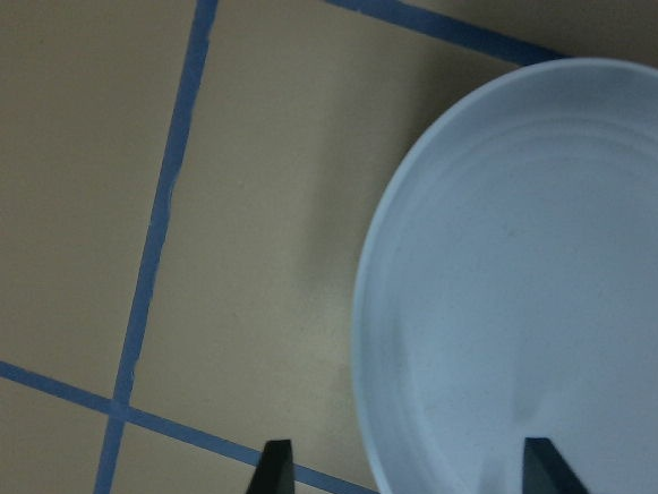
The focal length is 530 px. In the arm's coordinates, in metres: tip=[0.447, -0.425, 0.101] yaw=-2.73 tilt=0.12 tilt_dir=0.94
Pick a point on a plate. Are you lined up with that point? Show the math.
Plate: pixel (539, 289)
Going straight down, the gripper lands at: (408, 429)
Gap right in the image ≈ 0.053 m
Gap up in the image ≈ 0.040 m
Image right, in the arm's axes = (cos(yaw), sin(yaw)) = (cos(-2.73), sin(-2.73)) = (-0.916, -0.400)
Image up, in the arm's axes = (-sin(yaw), cos(yaw)) = (0.400, -0.916)
Move = gap right × image right + gap up × image up = 0.053 × (-0.916, -0.400) + 0.040 × (0.400, -0.916) = (-0.033, -0.058) m
New position = tip + move = (0.447, -0.425) + (-0.033, -0.058) = (0.414, -0.483) m
Length of the move = √((-0.033)² + (-0.058)²) = 0.067 m
Lined up (within 0.02 m)? 0.067 ≥ 0.02, so no
